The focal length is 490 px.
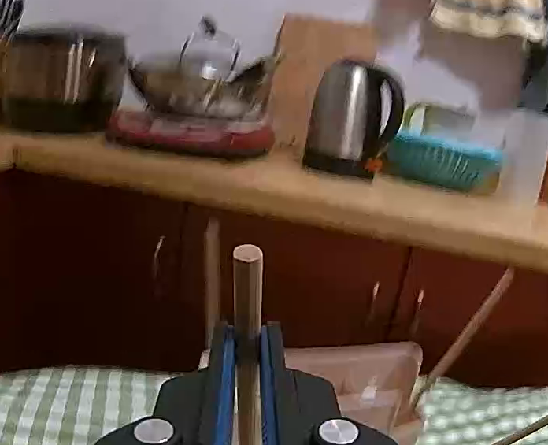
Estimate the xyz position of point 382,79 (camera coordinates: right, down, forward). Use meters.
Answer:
(0.208, -0.272, 0.882)

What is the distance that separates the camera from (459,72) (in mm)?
1176

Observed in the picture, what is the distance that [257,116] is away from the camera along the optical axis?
1.079 meters

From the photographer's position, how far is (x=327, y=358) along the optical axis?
37.7 cm

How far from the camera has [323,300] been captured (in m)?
0.782

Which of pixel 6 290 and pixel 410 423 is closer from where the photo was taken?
pixel 410 423

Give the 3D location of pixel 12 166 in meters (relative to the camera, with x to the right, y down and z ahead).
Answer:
(-0.491, -0.105, 0.816)

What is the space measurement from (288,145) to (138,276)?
22.02 inches

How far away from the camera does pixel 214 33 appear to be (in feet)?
2.952

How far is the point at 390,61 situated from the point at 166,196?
74.7 cm

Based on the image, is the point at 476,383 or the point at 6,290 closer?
the point at 476,383

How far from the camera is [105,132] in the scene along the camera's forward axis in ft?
3.314

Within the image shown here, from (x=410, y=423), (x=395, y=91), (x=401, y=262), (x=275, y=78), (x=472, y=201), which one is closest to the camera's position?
(x=410, y=423)

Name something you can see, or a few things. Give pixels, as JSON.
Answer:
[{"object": "round brown chopstick", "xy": [247, 292]}]

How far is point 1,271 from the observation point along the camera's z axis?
32.77 inches

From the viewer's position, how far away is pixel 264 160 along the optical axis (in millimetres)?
994

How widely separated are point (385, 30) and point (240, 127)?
0.532 m

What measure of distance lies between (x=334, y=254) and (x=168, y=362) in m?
0.372
